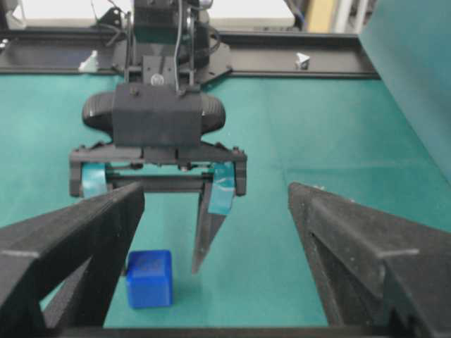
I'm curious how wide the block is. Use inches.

~1.4in

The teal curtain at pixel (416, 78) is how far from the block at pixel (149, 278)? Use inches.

~18.6in

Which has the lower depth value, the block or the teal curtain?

the block

